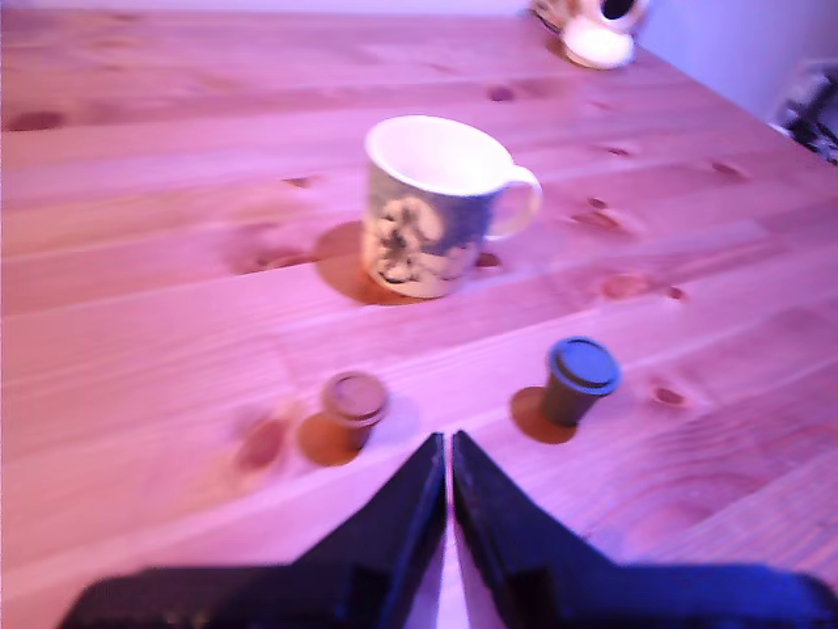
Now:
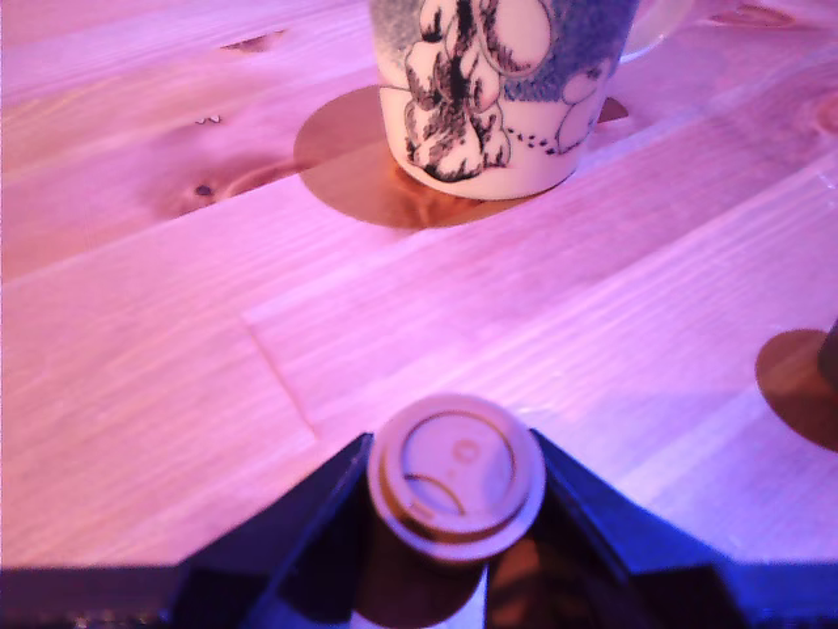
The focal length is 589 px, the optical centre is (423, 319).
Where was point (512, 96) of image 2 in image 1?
[424, 250]
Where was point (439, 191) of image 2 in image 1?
[384, 286]
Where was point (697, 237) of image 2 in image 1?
[509, 335]
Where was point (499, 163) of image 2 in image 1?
[416, 279]
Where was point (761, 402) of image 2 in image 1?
[506, 413]
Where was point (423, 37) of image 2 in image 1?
[386, 217]
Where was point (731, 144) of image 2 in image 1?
[547, 292]
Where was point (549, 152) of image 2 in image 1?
[441, 278]
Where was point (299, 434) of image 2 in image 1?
[289, 385]
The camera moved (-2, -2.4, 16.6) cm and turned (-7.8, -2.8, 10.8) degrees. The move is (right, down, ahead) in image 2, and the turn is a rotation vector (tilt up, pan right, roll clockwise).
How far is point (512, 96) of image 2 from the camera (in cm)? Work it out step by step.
Same point in image 1: (424, 250)
Lens distortion: small
Without the rotation = (424, 250) rotated by (7.8, 2.8, -10.8) degrees = (432, 166)
Parallax in x = 432 − 512 = -80 px
Pixels from centre = 432 − 423 = 9 px
Depth = (focal length × move right − pixels from centre × move ahead) ÷ parallax = (589 × (-2) − 9 × 16.6) ÷ (-80) = (-1178 − 149.4) ÷ (-80) = -1327.4 ÷ (-80) = 16.6 cm
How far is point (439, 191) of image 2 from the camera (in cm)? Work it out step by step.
Same point in image 1: (384, 286)
Lens distortion: small
Without the rotation = (384, 286) rotated by (7.8, 2.8, -10.8) degrees = (399, 210)
Parallax in x = 399 − 439 = -40 px
Pixels from centre = 399 − 423 = -24 px
Depth = (focal length × move right − pixels from centre × move ahead) ÷ parallax = (589 × (-2) − (-24) × 16.6) ÷ (-40) = (-1178 − (-398.4)) ÷ (-40) = -779.6 ÷ (-40) = 19.5 cm
